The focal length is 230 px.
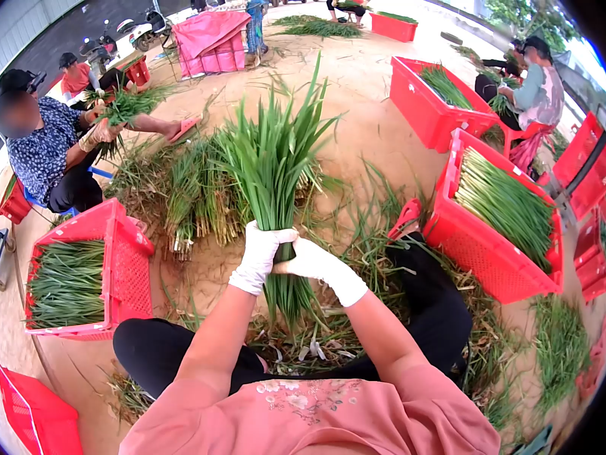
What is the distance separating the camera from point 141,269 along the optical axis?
0.699 metres

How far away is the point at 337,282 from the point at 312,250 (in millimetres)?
75

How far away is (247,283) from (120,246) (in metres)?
0.570

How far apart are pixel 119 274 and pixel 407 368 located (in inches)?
30.89

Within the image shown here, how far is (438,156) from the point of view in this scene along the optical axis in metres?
1.035

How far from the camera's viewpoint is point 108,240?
1.627 feet

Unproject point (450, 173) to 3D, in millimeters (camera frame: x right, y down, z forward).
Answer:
(450, -160, 587)

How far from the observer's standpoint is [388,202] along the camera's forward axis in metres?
0.902

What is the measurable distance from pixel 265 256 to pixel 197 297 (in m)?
0.492

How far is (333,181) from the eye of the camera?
0.947 meters

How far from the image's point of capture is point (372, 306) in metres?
0.356

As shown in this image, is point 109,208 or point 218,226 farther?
point 218,226

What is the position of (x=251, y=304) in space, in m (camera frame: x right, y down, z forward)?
(-0.086, 0.133, 0.378)

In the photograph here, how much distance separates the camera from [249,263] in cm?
38.1

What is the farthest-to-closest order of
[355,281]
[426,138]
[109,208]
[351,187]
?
1. [426,138]
2. [351,187]
3. [109,208]
4. [355,281]

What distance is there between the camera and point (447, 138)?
956 mm

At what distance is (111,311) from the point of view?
0.410m

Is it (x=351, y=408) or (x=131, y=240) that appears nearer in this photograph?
(x=351, y=408)

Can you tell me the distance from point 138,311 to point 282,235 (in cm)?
60.3

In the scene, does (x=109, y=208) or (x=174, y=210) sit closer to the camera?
(x=109, y=208)

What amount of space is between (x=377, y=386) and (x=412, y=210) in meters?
0.681

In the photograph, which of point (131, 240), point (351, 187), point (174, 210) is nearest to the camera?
point (131, 240)

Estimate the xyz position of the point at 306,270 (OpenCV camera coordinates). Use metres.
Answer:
(0.007, 0.075, 0.402)
